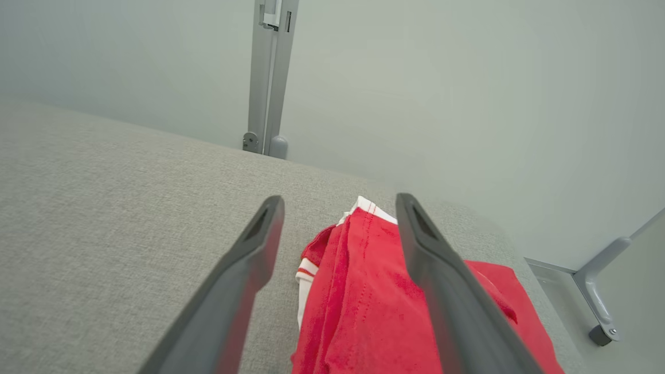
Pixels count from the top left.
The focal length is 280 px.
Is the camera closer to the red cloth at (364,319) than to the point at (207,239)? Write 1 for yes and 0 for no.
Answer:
1
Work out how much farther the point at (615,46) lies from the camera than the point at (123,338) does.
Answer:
Depth difference is 310 mm.
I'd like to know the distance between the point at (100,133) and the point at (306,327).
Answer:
Estimated: 355 mm.
